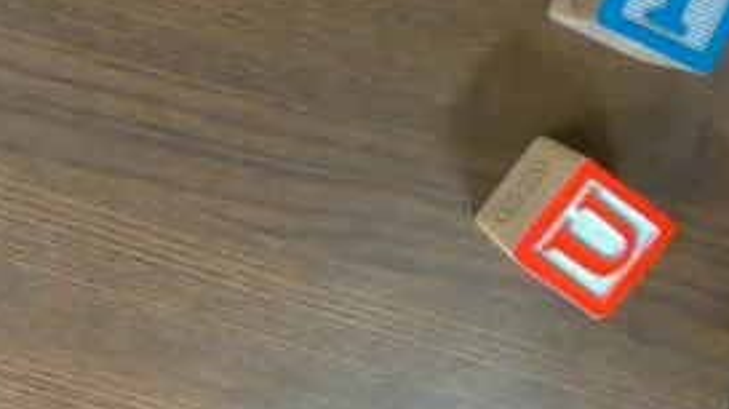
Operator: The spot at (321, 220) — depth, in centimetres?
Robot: 23.8 cm.
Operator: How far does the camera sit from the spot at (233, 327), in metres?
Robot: 0.242 m.
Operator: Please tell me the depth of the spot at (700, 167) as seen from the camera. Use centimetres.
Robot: 25.0 cm.
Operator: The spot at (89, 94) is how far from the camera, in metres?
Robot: 0.220 m.
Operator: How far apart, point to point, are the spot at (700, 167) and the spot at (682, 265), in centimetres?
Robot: 2.8 cm.
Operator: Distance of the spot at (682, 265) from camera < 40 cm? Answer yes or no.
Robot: Yes.
